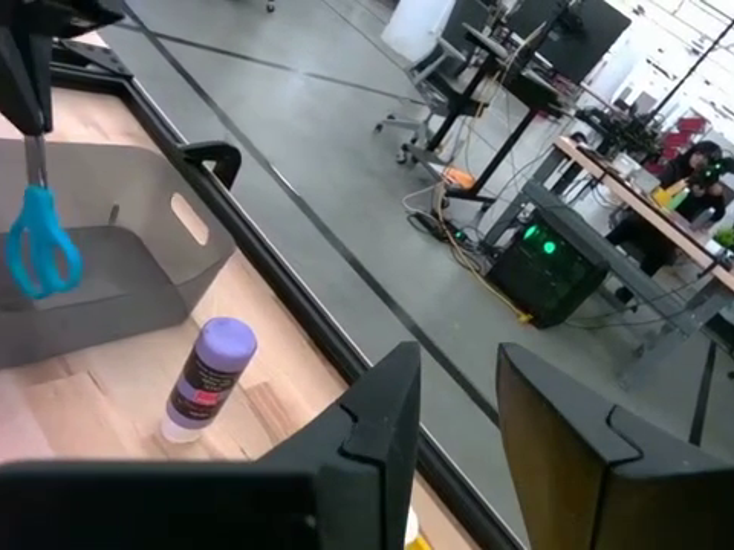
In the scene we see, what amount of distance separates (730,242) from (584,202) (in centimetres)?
95.3

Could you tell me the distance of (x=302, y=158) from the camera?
9.514 ft

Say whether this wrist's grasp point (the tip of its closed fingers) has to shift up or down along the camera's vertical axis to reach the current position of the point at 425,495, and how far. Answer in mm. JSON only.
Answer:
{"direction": "down", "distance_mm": 169}

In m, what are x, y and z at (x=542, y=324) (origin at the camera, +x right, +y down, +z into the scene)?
(1.026, 0.290, 2.821)

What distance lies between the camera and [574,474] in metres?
0.063

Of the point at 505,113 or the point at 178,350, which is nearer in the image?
the point at 178,350

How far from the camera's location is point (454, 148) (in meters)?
3.627

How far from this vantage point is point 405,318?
7.368ft

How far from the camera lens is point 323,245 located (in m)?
2.364

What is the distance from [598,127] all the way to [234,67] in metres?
2.371

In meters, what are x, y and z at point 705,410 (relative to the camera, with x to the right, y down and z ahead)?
(2.296, 0.918, 3.146)

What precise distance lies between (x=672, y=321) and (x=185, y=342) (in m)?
2.868

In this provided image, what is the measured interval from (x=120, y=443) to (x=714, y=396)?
4188 mm

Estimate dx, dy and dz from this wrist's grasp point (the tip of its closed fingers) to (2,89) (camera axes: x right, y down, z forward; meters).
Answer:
(-0.228, -0.125, 0.195)

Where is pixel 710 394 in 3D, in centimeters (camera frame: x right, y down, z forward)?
(252.2, 88.2, 340.7)

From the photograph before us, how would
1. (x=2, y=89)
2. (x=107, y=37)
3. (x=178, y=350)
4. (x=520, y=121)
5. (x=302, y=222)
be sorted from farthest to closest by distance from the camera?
(x=520, y=121)
(x=107, y=37)
(x=302, y=222)
(x=178, y=350)
(x=2, y=89)

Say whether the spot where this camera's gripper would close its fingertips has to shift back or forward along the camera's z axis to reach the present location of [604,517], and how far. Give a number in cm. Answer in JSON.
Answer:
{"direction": "back", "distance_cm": 5.3}

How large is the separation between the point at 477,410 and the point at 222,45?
9.845 ft

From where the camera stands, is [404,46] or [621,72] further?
[404,46]

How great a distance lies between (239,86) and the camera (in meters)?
3.167

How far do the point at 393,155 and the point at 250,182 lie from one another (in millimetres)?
1556

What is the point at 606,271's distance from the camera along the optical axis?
2613mm

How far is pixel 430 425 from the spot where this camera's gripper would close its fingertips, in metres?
1.799

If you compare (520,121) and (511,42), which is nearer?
(511,42)

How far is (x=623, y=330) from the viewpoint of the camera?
3425mm

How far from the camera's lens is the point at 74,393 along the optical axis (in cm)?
34.2

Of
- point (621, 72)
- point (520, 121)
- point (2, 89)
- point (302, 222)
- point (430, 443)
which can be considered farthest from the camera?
point (621, 72)
